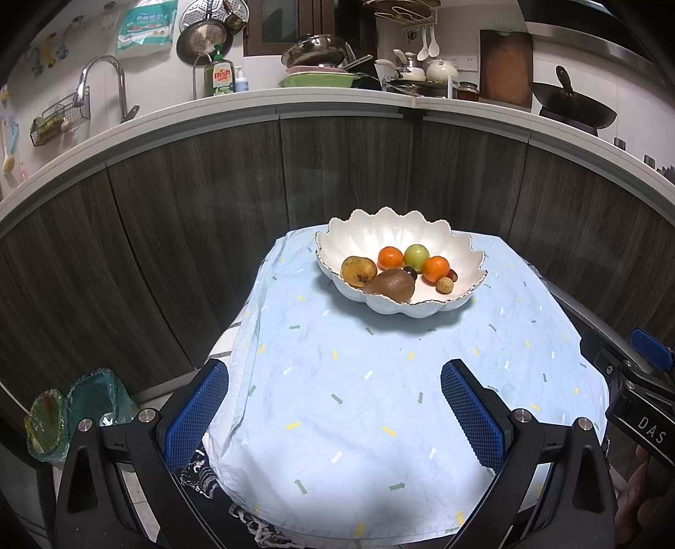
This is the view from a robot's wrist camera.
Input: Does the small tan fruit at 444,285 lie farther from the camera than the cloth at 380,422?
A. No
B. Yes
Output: B.
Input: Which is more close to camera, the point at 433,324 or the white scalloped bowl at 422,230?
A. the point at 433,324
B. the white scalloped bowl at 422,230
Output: A.
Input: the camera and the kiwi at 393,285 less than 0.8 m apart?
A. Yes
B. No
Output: A.
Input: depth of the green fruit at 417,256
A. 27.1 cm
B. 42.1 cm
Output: B.
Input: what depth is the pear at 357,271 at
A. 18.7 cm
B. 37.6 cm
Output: B.
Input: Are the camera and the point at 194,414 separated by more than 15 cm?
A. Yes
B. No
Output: B.
